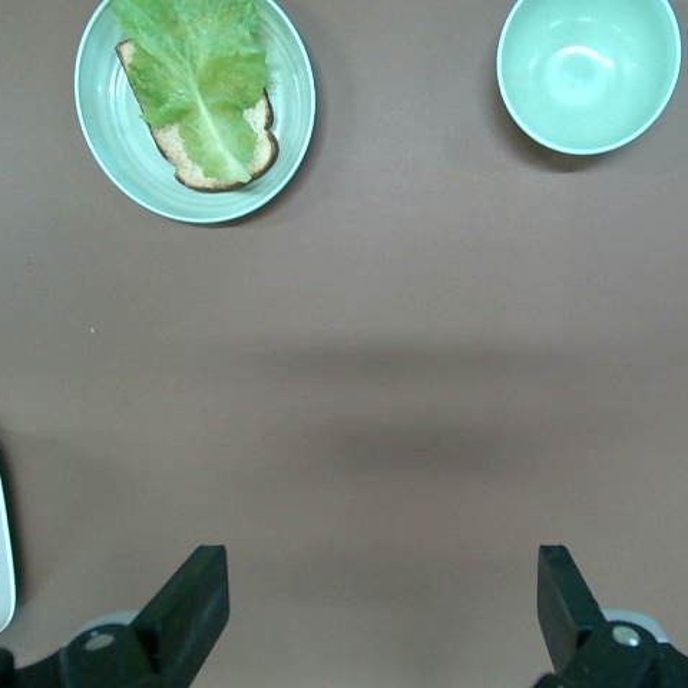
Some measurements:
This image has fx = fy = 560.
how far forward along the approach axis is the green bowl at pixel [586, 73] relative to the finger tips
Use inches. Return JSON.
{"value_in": 12.1}
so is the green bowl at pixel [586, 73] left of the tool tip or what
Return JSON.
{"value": false}
